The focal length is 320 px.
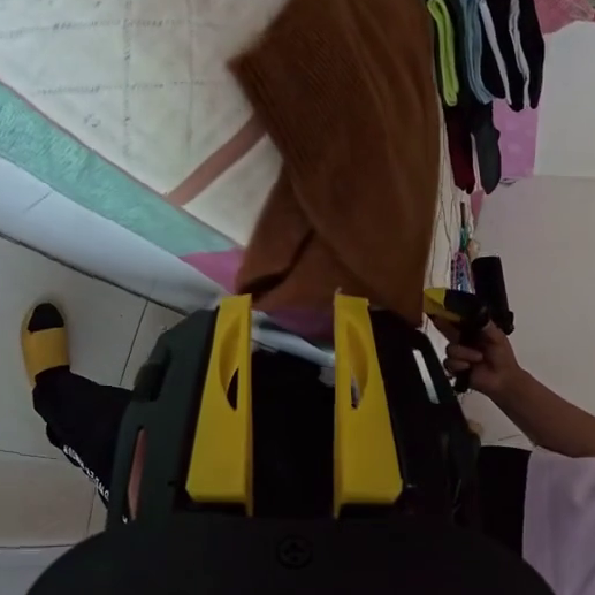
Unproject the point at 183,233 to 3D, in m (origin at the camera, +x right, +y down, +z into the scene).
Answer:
(-0.101, -0.058, 0.273)

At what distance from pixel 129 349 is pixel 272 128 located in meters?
1.131

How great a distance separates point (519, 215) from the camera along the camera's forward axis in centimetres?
225.0

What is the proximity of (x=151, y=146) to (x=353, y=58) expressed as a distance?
18.0 centimetres

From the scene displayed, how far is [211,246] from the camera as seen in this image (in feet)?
0.966

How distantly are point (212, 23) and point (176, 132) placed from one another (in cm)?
7.0

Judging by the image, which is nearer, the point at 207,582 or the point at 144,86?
the point at 207,582

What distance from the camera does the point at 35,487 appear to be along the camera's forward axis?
81.5cm

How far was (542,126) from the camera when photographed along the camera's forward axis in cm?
171.2

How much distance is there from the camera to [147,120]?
0.158 metres

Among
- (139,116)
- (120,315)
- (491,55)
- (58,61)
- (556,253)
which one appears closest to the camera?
(58,61)

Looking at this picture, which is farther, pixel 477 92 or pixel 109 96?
pixel 477 92

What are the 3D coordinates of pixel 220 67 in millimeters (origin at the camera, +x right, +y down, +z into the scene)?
(-44, -136, 159)

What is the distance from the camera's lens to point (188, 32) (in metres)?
0.134

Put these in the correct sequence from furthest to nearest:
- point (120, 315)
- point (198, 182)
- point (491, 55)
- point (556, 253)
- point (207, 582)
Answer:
1. point (556, 253)
2. point (120, 315)
3. point (491, 55)
4. point (198, 182)
5. point (207, 582)

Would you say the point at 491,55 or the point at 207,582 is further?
the point at 491,55

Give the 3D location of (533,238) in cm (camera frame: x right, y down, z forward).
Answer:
(187.0, -46.7, 213.7)

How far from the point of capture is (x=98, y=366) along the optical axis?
0.998 metres

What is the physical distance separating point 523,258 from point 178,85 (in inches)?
106.89

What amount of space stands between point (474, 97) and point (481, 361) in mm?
899

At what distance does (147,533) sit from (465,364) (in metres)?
0.547

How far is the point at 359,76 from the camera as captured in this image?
232 millimetres

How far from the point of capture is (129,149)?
16.8 centimetres
